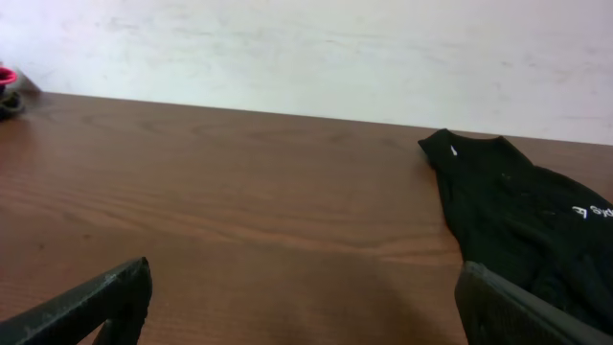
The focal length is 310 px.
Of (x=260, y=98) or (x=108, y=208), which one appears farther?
(x=260, y=98)

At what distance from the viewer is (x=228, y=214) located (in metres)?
0.356

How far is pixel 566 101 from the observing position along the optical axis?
539 mm

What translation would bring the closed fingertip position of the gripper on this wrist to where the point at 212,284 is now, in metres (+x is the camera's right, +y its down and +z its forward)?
(-0.081, 0.066, 0.181)

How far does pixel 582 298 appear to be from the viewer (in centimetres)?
25.0

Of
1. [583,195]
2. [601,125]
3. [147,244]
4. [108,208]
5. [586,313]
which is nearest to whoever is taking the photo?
[586,313]

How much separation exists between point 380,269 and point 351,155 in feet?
0.720

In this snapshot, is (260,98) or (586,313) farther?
(260,98)

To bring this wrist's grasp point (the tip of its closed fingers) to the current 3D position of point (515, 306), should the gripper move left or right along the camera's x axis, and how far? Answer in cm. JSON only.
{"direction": "right", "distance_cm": 4.8}

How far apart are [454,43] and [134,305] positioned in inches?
22.71

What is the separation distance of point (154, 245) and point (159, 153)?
0.191 metres

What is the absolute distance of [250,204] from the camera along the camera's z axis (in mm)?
373

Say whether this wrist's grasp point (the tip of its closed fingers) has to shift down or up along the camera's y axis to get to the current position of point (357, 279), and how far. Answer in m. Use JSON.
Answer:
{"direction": "down", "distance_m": 0.066}

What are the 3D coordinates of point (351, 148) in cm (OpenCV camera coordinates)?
(7.7, -3.8, 50.5)

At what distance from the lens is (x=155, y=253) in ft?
0.989

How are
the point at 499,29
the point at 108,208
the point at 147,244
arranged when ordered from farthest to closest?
the point at 499,29
the point at 108,208
the point at 147,244

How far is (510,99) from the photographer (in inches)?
21.58

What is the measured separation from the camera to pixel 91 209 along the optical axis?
0.350m

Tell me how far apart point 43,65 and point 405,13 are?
2.310 feet

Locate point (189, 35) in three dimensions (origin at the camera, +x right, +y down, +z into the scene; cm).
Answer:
(-20.7, -24.5, 55.9)

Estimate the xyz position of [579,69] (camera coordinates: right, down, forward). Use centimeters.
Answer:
(45.7, -16.8, 51.0)

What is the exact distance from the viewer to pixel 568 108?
545 millimetres

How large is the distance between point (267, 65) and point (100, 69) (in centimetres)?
34.1

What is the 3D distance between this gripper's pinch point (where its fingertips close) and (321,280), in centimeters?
20.2

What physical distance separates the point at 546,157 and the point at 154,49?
2.356 ft

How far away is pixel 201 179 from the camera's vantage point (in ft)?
1.347

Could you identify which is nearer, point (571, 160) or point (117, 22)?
point (571, 160)
